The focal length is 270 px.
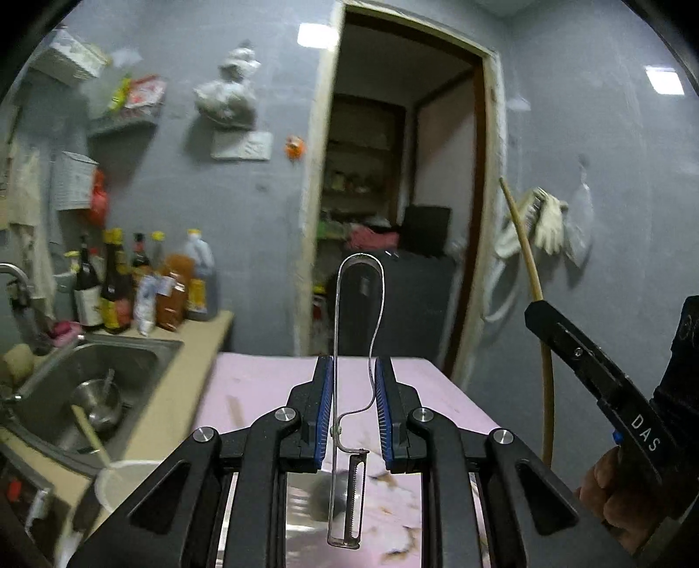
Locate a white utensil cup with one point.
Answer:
(127, 479)

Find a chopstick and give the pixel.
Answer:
(531, 271)

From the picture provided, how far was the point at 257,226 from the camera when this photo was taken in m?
0.734

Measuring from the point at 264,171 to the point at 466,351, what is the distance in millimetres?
1052

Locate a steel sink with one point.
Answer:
[52,393]

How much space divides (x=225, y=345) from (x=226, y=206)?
0.440 meters

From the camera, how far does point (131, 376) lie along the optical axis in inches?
18.85

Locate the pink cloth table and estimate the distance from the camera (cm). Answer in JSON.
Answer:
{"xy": [262, 385], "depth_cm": 44.4}

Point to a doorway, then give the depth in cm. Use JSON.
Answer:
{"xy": [393, 219], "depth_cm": 205.9}

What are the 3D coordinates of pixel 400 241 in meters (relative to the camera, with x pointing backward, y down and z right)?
(-1.777, -0.358, 0.335)

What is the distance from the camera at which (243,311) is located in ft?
2.596

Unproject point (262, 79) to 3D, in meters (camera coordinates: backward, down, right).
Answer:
(-0.592, -0.662, -0.272)

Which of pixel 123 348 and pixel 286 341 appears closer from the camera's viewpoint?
pixel 123 348

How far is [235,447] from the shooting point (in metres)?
0.067

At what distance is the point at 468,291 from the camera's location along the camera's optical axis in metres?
1.083

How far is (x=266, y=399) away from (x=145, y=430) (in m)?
0.215

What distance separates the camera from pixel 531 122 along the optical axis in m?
0.752

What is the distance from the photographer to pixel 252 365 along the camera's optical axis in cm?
49.7

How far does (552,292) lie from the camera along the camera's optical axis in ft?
2.534

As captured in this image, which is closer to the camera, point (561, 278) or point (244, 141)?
point (244, 141)

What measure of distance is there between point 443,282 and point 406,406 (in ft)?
4.559

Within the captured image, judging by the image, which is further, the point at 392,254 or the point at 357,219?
the point at 357,219

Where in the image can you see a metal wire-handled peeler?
(356, 306)
